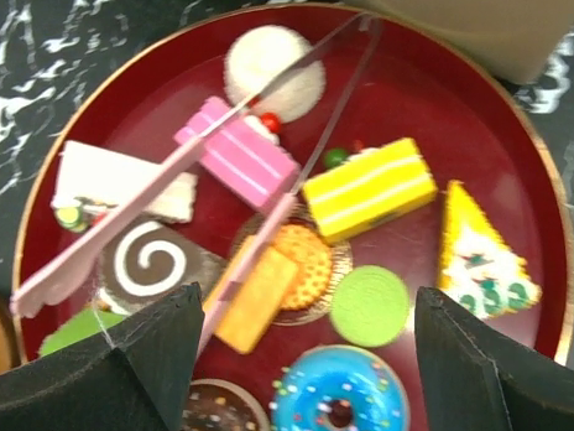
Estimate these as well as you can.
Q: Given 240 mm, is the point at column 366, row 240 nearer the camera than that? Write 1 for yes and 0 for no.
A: 0
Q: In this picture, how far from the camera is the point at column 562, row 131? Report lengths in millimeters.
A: about 302 mm
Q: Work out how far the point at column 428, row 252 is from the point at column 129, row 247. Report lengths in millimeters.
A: about 162 mm
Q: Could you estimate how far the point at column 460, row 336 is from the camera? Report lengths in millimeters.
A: about 100 mm
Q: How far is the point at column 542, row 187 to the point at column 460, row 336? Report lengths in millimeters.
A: about 209 mm
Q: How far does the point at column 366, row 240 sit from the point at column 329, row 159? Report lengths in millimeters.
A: about 51 mm
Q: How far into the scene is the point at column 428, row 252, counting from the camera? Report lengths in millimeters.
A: about 295 mm
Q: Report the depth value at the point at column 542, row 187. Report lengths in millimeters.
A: about 277 mm
